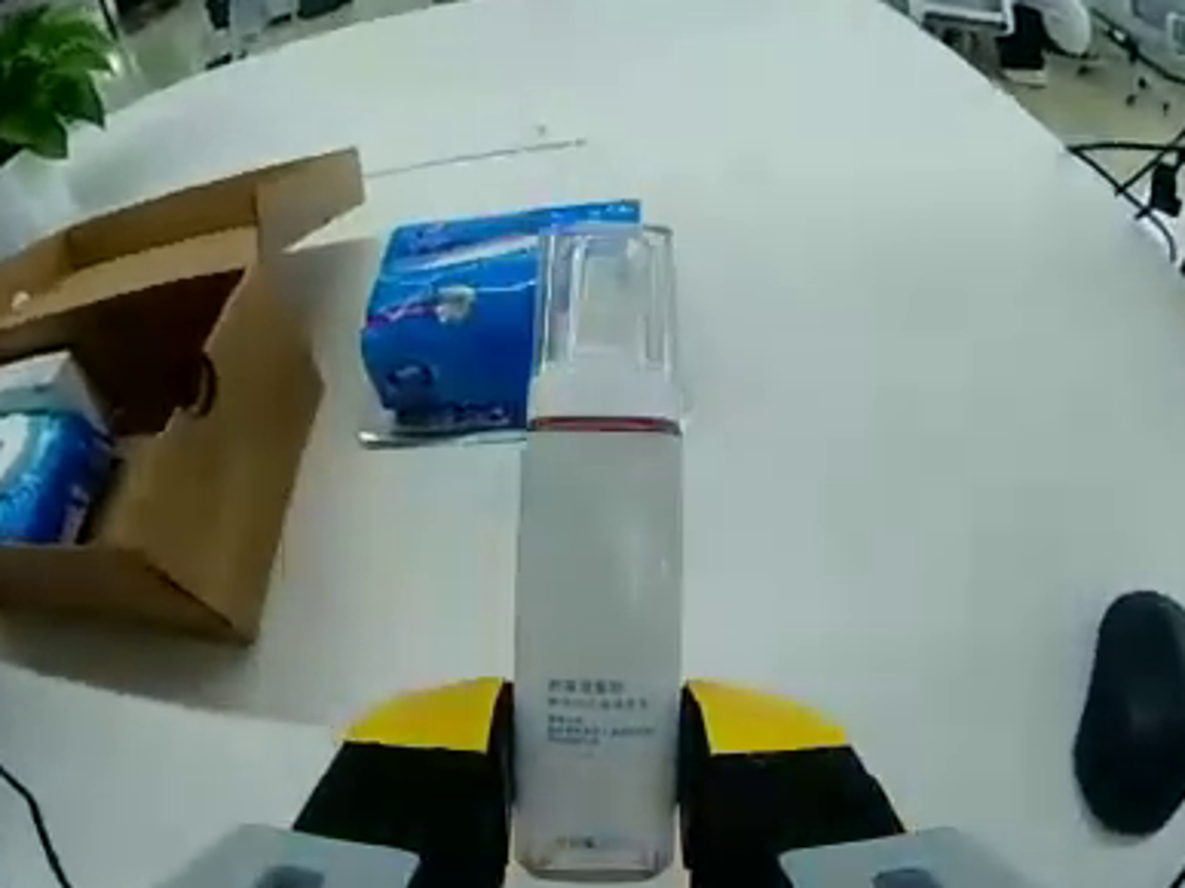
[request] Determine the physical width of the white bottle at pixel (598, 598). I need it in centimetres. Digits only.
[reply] 2.5
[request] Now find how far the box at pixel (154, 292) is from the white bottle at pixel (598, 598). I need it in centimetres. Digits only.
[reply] 29.7
